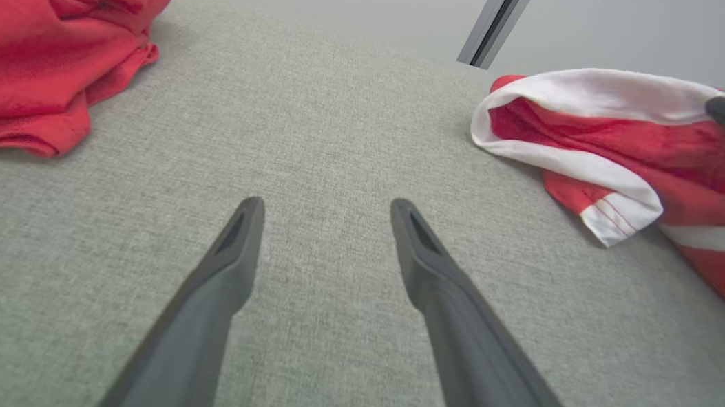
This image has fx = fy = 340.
(1) Is the point at column 284, row 147 or the point at column 272, row 339 the nearer one?
Solution: the point at column 272, row 339
(2) Depth of the point at column 427, row 294 from the viewer, in centimeters? Round it. Don't use digits.
Solution: eight centimetres
(3) How far off is the point at column 646, row 330 from whoever took this picture, in centimeters? Round it. Don't use digits.
Solution: eighteen centimetres
(4) At what distance from the camera does the point at column 653, row 2 appear, in centimeters? Round it. Don't use digits.
Solution: fifty-nine centimetres
(5) How far is the point at column 295, row 142 from where the picture was taken, in centimeters? Round it. Don't use digits.
Solution: nineteen centimetres
(6) Give the depth of the point at column 210, row 204 relative to the camera. (in centimeters) Round it. Don't use digits.
Solution: fifteen centimetres
(7) Not the pixel distance, the real one: how far is the point at column 210, row 204 from the point at column 427, row 294, in centimeters? Round it. Don't use digits.
Solution: eleven centimetres
